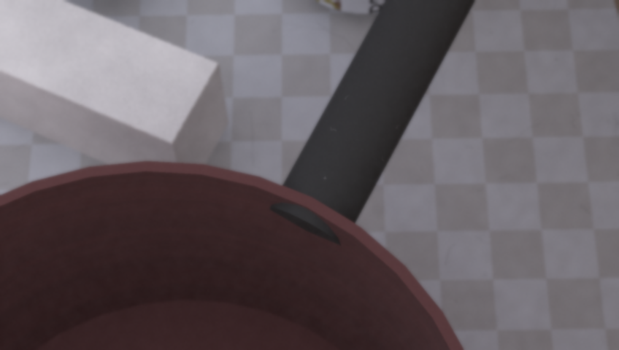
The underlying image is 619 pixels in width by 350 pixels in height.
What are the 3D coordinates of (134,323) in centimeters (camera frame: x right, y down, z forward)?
(-5.6, 4.8, 39.1)

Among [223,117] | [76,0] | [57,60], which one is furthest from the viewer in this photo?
[76,0]

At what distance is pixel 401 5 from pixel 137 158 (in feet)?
0.40

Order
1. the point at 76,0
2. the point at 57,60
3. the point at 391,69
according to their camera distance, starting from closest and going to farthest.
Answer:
the point at 391,69 → the point at 57,60 → the point at 76,0

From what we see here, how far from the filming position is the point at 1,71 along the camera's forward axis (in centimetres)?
38.9

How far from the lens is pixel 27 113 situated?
412 mm

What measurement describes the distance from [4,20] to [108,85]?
43 mm

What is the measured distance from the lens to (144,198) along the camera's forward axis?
327 millimetres

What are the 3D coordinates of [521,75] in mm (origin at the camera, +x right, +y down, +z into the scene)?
(75, -35, 432)

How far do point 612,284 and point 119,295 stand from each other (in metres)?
0.16

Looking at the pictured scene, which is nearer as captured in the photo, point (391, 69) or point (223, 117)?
point (391, 69)

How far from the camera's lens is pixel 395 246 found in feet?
1.33

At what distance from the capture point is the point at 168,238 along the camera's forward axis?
1.149ft

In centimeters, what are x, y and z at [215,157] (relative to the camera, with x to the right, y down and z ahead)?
(-3.2, -0.6, 42.0)

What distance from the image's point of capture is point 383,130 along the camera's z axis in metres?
0.32

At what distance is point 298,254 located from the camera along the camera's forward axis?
337mm

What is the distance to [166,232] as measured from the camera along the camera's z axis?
1.137 feet

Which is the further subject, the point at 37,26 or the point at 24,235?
the point at 37,26

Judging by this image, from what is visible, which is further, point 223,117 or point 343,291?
point 223,117

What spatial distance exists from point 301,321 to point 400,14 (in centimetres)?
11.3

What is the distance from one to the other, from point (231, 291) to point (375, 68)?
0.332ft

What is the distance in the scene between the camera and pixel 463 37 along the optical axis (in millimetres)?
439

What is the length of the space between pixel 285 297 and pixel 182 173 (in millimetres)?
75
